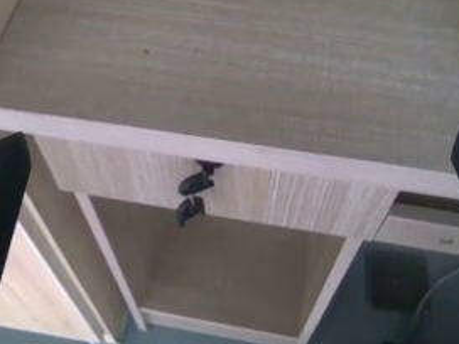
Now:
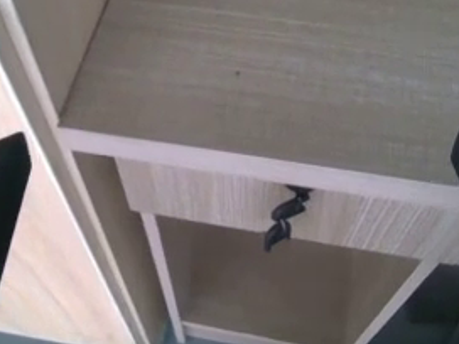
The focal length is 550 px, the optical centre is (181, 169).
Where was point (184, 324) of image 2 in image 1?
[143, 311]
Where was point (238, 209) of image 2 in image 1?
[158, 187]
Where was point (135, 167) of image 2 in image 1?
[54, 145]
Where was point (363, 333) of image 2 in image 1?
[310, 315]
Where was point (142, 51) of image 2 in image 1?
[56, 31]
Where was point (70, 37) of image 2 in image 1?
out of view
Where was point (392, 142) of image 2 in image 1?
[288, 116]
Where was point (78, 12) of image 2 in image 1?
out of view
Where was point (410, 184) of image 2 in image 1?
[302, 155]
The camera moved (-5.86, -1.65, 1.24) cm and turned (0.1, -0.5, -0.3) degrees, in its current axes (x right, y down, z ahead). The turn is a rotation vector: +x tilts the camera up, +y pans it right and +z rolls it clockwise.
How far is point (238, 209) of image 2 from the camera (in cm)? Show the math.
Match in image 1: (158, 187)
Lens distortion: small
With the camera's turn undone = (158, 187) rotated by (-0.1, 0.5, 0.3) degrees = (163, 188)
Shift in x = 163 - 238 = -75 px
Pixels from centre = 163 - 181 = -18 px
Depth = (focal length × move right - pixels from centre × move ahead) / shift = (550 × (-5.86) - (-18) × 1.24) / (-75) = (-3223 - (-22.32)) / (-75) = -3200.68 / (-75) = 42.7 cm
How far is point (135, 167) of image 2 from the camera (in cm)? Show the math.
Match in image 1: (54, 145)
Lens distortion: small
With the camera's turn undone = (54, 145) rotated by (-0.1, 0.5, 0.3) degrees = (59, 145)
Shift in x = 59 - 135 = -76 px
Pixels from centre = 59 - 181 = -122 px
Depth = (focal length × move right - pixels from centre × move ahead) / shift = (550 × (-5.86) - (-122) × 1.24) / (-76) = (-3223 - (-151.28)) / (-76) = -3071.72 / (-76) = 40.4 cm
